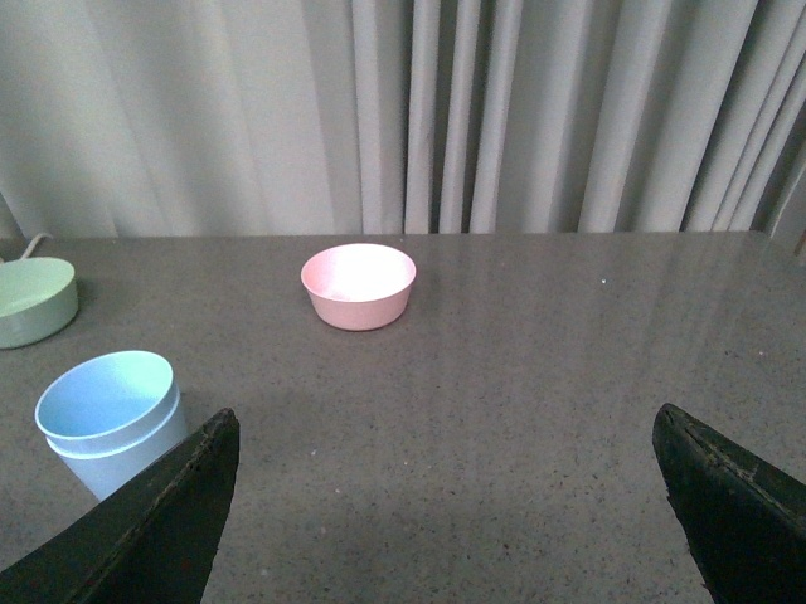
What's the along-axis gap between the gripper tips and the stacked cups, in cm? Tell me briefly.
18.3 centimetres forward.
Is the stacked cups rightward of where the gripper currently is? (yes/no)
no
